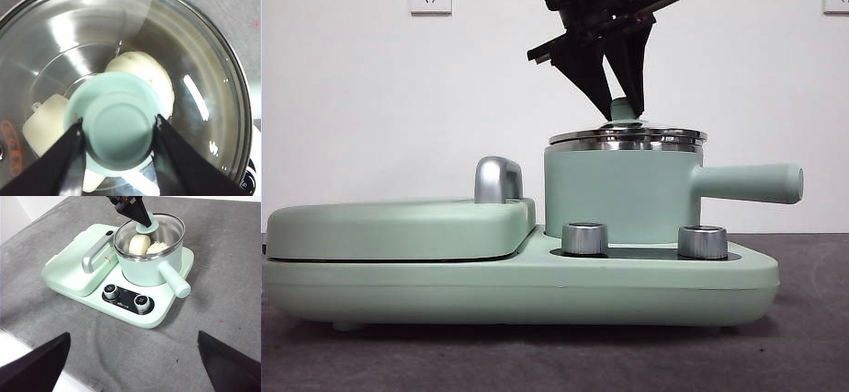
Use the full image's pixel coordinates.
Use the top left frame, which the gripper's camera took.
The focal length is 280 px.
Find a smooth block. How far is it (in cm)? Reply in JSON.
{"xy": [44, 125], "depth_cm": 17.0}
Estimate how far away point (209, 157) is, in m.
0.167
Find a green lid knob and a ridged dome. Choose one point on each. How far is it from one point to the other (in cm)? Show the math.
Green lid knob: pixel (118, 111), depth ≈ 10.6 cm
Ridged dome: pixel (144, 70), depth ≈ 17.5 cm
Offset across the image ≈ 2.0 cm
Depth offset = 17.5 - 10.6 = 6.9 cm
Straight-line distance = sqrt(offset across the image^2 + depth offset^2) = sqrt(2.0^2 + 6.9^2) = 7.2 cm
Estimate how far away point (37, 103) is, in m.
0.173
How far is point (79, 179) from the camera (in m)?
0.099
